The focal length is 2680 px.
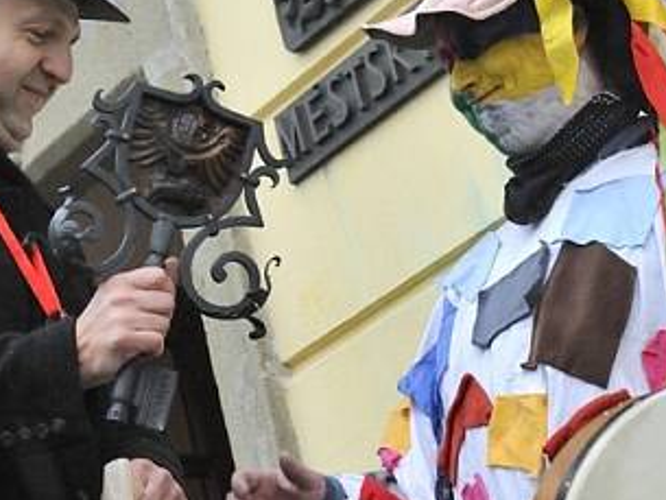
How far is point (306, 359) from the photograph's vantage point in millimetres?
4961

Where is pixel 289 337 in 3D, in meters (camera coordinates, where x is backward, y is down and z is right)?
(-4.99, 0.16, -0.08)

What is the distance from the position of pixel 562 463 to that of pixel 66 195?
667 millimetres

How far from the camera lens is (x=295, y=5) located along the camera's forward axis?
494cm

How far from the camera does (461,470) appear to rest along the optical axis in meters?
3.41

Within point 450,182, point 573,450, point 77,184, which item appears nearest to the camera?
point 573,450

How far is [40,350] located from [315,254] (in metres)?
1.84

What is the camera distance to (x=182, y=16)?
17.3 ft

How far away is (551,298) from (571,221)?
121 millimetres

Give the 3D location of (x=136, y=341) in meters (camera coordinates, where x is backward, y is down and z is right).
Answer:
(-3.06, 0.10, -0.22)

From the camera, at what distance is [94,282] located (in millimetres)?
3610

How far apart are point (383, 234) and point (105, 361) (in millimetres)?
1692

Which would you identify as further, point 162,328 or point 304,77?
point 304,77

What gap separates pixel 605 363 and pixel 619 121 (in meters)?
0.36

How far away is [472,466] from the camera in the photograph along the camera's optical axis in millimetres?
3383

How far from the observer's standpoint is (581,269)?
10.9 feet

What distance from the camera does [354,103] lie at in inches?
189

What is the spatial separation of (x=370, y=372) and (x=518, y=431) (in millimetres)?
1458

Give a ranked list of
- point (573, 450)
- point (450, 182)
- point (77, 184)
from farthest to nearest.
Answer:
point (77, 184), point (450, 182), point (573, 450)

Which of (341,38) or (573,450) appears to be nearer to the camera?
(573,450)

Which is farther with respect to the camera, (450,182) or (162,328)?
(450,182)

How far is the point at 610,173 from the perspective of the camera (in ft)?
11.2

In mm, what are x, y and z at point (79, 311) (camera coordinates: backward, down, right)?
(-3561, 81, -337)
